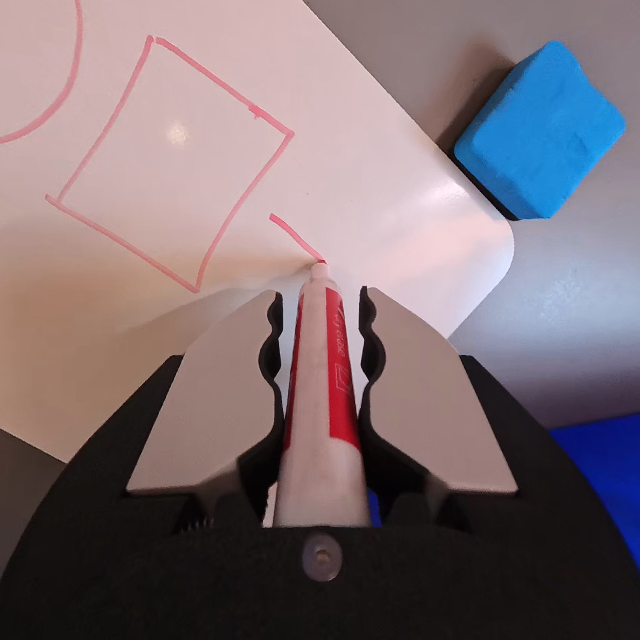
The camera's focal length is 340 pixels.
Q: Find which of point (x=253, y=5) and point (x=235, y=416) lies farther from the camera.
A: point (x=253, y=5)
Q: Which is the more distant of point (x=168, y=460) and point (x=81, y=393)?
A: point (x=81, y=393)
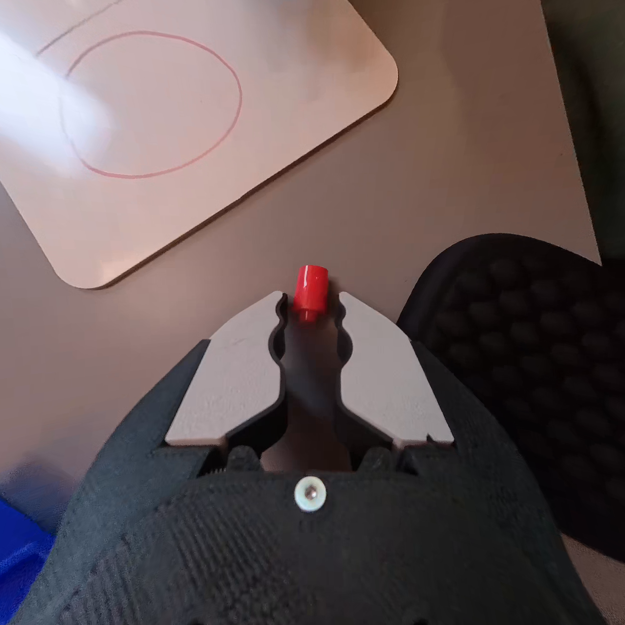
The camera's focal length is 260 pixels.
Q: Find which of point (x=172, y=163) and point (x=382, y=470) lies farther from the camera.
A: point (x=172, y=163)
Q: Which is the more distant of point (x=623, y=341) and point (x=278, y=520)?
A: point (x=623, y=341)
